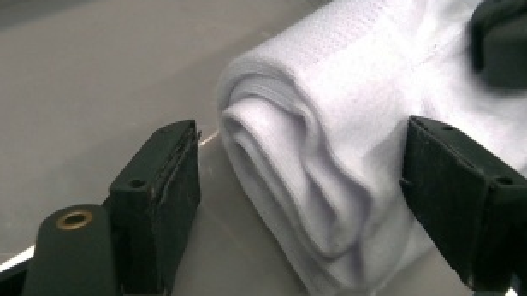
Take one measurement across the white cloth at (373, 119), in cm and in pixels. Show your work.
Physical span ~ 7.4 cm
Edges: (260, 213), (466, 43)
Apparent span = sqrt((466 - 260)**2 + (213 - 43)**2) = 267 px
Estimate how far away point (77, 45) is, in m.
0.123
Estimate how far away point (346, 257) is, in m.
0.096
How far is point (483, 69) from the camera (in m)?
0.102
